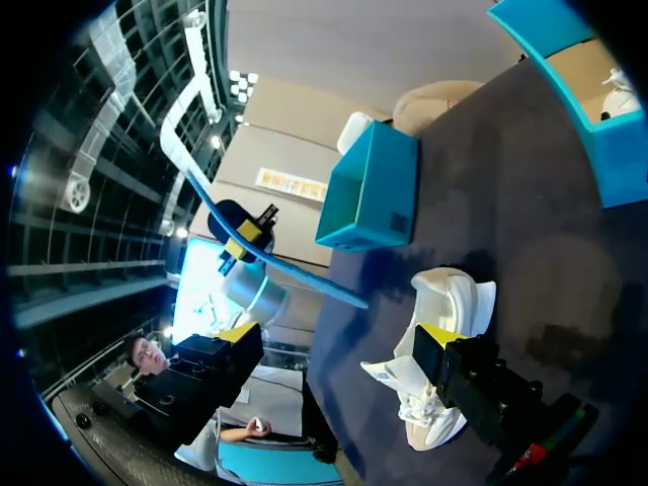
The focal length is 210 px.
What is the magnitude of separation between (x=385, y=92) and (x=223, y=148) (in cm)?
566.8

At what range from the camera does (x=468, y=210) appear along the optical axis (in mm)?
323

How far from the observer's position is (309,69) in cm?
115.9

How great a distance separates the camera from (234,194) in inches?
78.50

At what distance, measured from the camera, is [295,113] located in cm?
197.1

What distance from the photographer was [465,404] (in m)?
0.050

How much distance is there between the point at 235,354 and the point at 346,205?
0.780m

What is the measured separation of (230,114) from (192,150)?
1.618m

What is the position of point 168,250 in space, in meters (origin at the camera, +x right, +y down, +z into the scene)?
(-4.950, 0.047, 4.767)

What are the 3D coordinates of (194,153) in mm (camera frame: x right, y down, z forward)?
(-4157, -2767, 4689)

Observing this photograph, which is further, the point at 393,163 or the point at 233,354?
the point at 393,163

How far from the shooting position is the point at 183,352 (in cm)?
6.2

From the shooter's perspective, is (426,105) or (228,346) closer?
(228,346)

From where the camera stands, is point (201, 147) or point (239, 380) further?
point (201, 147)

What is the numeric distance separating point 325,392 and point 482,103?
1006 mm

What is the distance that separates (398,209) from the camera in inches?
18.27

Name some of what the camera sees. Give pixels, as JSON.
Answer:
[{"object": "shoe", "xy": [446, 304]}, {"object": "curved insole", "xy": [293, 270]}]

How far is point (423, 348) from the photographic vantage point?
0.316 feet
